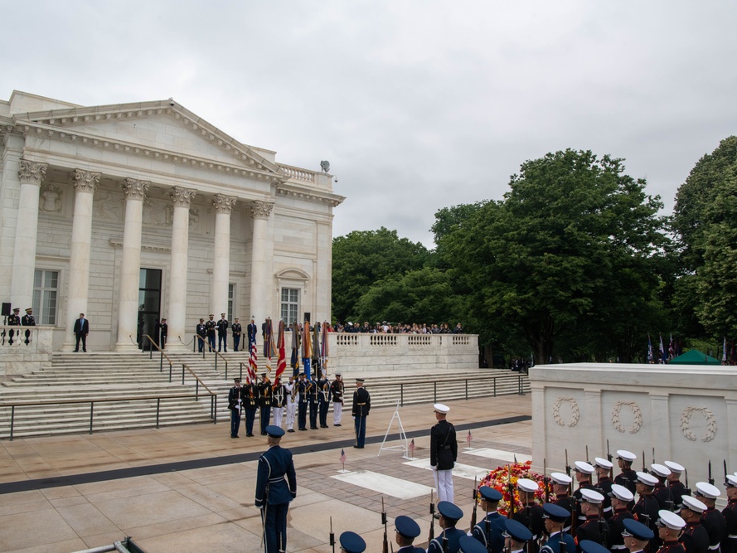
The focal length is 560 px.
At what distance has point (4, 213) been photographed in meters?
28.2

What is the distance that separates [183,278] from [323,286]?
35.0 feet

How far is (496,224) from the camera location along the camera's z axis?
3556cm

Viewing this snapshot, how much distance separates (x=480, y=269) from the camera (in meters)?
37.3

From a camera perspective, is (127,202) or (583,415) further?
(127,202)

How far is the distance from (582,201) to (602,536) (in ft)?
103

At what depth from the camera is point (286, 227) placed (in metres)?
38.4

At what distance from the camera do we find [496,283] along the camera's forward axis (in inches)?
1410

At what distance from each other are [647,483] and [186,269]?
29188mm

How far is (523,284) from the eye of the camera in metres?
35.0

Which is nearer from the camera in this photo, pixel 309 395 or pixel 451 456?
pixel 451 456

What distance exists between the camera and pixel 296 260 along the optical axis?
3873 cm

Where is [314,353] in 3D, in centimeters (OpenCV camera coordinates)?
(-213, 306, 2246)

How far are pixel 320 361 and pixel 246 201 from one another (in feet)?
56.0

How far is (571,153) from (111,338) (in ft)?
101

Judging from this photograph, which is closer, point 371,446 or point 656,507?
point 656,507

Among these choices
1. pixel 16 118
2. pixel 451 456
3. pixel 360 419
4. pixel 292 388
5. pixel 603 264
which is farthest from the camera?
pixel 603 264

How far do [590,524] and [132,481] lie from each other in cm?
955

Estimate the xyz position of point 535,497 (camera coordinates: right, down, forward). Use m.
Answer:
(2.31, 3.06, 7.77)

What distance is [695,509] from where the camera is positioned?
5.61 meters

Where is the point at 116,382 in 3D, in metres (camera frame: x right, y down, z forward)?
(-10.52, 4.43, 23.86)

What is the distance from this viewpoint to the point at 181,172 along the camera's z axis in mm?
32268

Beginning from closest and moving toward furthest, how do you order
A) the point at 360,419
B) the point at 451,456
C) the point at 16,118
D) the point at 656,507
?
the point at 656,507 < the point at 451,456 < the point at 360,419 < the point at 16,118
